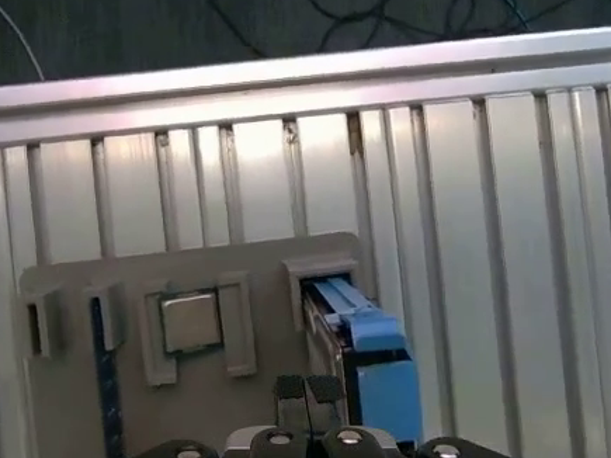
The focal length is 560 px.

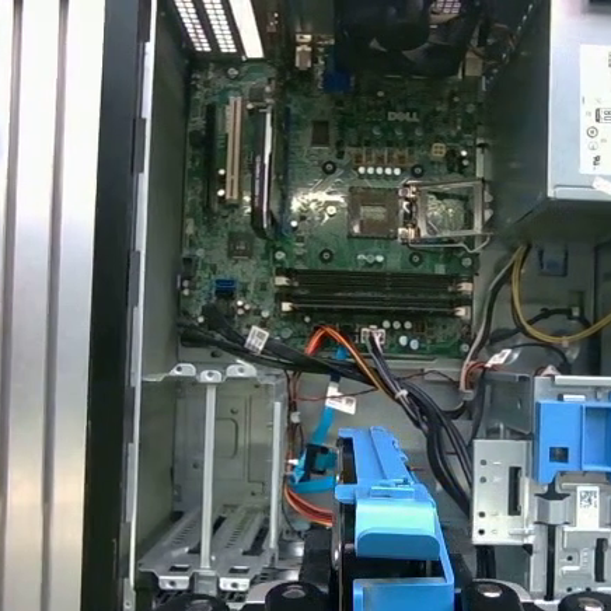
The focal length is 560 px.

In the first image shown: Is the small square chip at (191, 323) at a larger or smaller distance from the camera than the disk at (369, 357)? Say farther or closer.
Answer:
farther
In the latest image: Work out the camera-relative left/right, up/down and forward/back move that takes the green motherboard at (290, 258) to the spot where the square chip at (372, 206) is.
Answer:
2.7 in to the right, 1.7 in up, 0.0 in forward
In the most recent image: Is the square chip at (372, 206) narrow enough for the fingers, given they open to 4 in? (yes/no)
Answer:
yes
